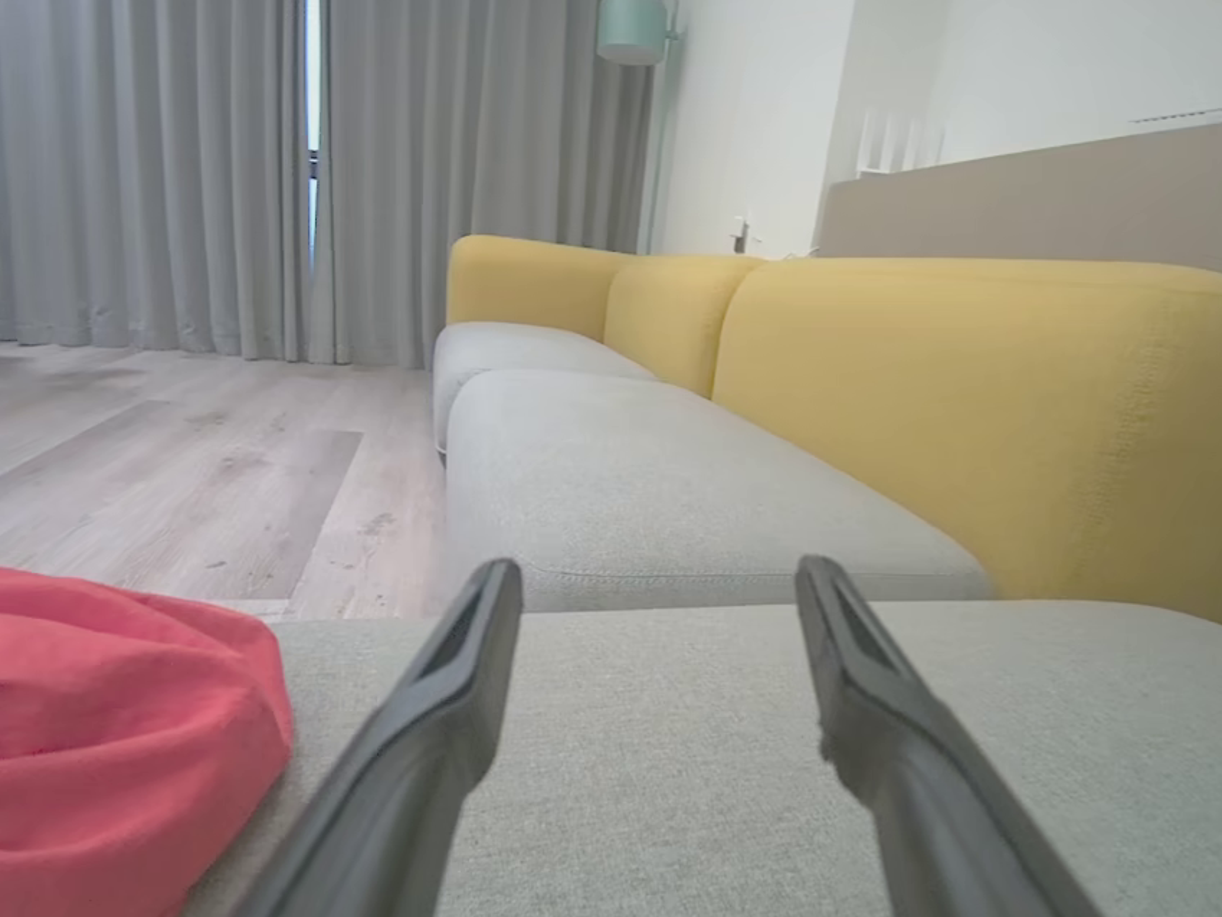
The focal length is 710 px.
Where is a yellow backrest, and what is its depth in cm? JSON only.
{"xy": [1065, 400], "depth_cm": 75.5}
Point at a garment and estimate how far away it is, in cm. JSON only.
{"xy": [10, 727], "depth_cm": 17.0}
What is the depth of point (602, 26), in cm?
279.2
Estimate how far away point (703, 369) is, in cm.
175.7
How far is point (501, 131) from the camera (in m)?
3.222
